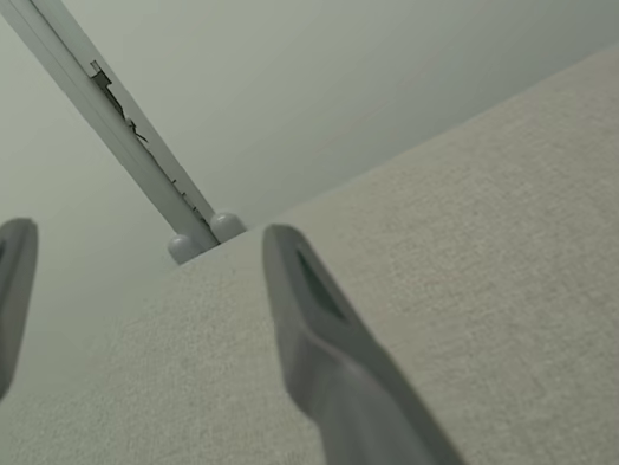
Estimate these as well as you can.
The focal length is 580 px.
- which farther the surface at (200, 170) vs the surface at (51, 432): The surface at (200, 170).
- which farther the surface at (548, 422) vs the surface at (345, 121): The surface at (345, 121).
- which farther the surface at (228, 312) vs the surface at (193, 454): The surface at (228, 312).
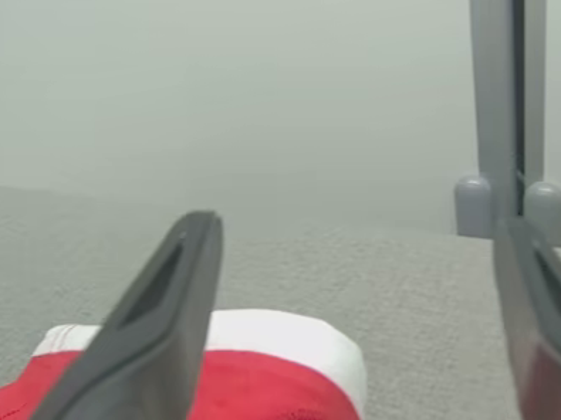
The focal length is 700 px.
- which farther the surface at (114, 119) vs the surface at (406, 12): The surface at (114, 119).
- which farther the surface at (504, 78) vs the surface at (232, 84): The surface at (232, 84).
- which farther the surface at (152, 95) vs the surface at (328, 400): The surface at (152, 95).
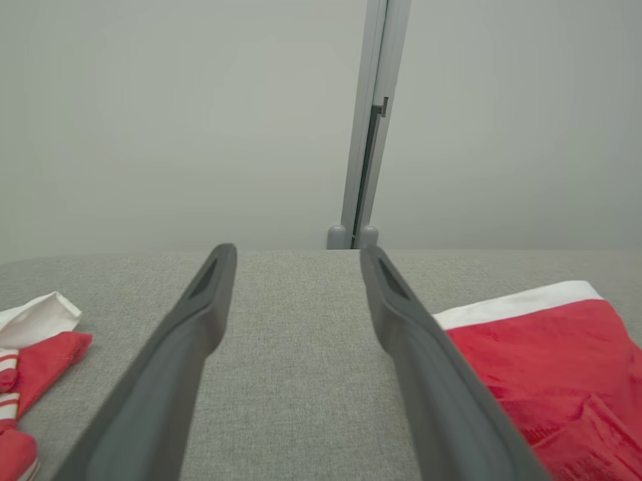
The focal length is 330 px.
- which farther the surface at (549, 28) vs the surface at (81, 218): The surface at (81, 218).
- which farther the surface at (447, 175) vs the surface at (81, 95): The surface at (447, 175).
